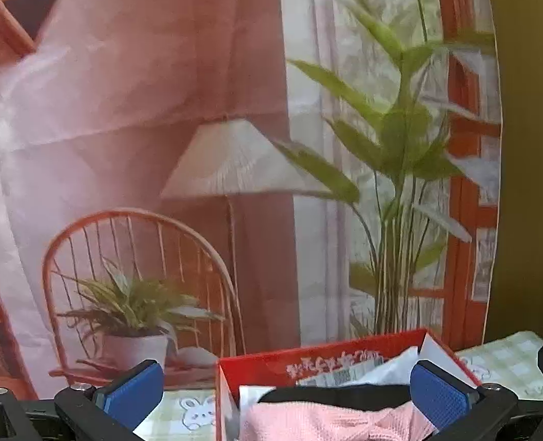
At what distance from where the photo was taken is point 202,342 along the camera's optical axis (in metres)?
0.69

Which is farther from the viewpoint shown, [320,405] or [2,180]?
[2,180]

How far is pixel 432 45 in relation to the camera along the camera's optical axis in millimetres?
556

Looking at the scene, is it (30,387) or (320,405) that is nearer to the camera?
(320,405)

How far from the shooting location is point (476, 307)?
0.65 metres

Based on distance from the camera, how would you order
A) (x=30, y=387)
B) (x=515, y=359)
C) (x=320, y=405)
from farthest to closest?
(x=30, y=387)
(x=515, y=359)
(x=320, y=405)

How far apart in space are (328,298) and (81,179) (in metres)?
0.49

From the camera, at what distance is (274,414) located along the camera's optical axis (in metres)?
0.37

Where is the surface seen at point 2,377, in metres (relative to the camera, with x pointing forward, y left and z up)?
(0.709, 0.672, -0.357)

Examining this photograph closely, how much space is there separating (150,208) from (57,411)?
57.8cm

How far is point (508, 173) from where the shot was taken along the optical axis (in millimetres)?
604

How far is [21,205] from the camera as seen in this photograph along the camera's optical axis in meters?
0.62

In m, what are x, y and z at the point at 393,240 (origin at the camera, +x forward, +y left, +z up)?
(0.635, -0.209, -0.032)

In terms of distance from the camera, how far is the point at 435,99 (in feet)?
1.89

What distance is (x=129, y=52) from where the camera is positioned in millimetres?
567

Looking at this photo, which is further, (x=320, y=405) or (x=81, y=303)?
(x=81, y=303)

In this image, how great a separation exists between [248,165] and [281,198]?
0.08 m

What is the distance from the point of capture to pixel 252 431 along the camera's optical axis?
1.193 feet

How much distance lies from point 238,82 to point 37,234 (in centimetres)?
46.5

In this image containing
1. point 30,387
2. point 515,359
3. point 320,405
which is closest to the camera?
point 320,405

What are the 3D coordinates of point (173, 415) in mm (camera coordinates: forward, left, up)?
(532, 158, -302)

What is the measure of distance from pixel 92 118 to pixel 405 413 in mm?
642

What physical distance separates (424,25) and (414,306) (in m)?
0.50
